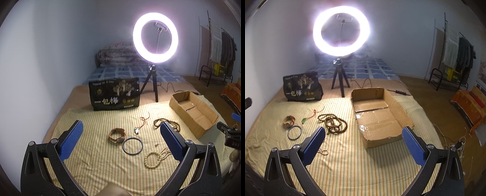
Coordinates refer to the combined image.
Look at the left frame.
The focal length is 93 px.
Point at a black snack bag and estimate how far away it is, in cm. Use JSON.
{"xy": [114, 94], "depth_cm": 42.9}
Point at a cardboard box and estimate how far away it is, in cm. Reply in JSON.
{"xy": [194, 108], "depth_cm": 39.4}
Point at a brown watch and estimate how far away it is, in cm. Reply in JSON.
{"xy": [117, 134], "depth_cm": 33.0}
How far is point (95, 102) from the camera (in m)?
0.424
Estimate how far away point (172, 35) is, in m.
0.353
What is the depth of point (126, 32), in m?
1.293
